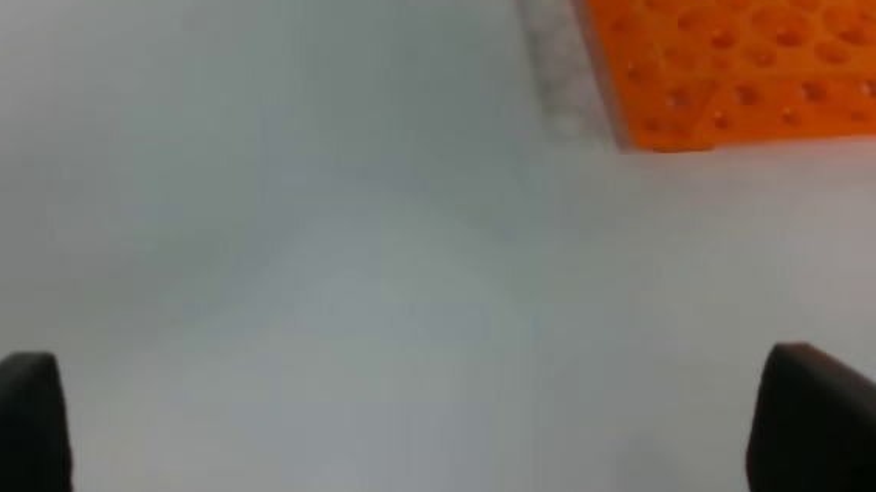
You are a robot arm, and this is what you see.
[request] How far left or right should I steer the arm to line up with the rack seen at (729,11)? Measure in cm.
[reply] Right by 13.6 cm.
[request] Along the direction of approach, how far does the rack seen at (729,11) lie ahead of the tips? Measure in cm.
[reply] 28.0 cm.
